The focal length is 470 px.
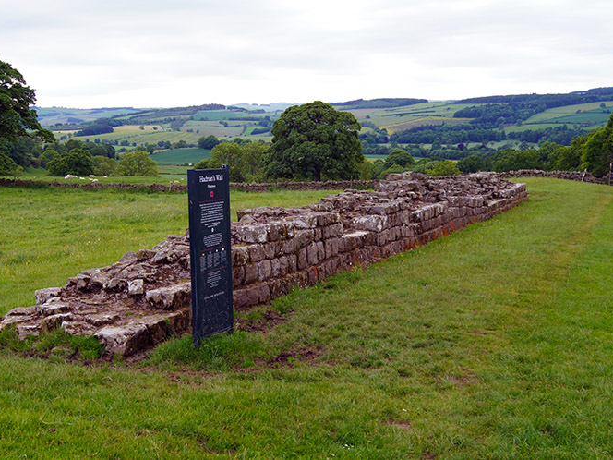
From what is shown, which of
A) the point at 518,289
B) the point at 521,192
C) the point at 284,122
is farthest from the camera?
the point at 284,122

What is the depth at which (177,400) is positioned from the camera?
5405 mm

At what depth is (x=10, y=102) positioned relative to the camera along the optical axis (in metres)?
29.0

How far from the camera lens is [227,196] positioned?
293 inches

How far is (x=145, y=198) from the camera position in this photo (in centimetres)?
2779

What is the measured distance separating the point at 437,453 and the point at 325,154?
37415mm

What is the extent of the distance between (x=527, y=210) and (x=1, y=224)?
80.8ft

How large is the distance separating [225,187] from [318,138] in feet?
119

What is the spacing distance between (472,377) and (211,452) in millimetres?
3953

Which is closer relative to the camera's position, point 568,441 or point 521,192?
point 568,441

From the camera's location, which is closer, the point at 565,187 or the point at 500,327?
the point at 500,327

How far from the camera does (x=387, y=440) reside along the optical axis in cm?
510

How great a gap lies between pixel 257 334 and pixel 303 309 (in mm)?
1852

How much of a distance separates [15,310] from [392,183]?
14751 millimetres

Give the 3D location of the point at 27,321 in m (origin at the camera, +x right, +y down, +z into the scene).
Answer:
(-4.50, 1.48, 7.44)

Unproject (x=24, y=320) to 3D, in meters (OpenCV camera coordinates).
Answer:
(-4.59, 1.46, 7.53)

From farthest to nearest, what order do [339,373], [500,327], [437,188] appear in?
[437,188], [500,327], [339,373]

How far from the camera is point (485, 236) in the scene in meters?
17.7

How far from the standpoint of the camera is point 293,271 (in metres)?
10.8

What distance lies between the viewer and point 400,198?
1712 centimetres

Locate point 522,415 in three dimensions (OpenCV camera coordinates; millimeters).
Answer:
(2530, 2165, 5595)

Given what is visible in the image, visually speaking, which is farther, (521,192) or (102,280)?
(521,192)

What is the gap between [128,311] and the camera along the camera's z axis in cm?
781
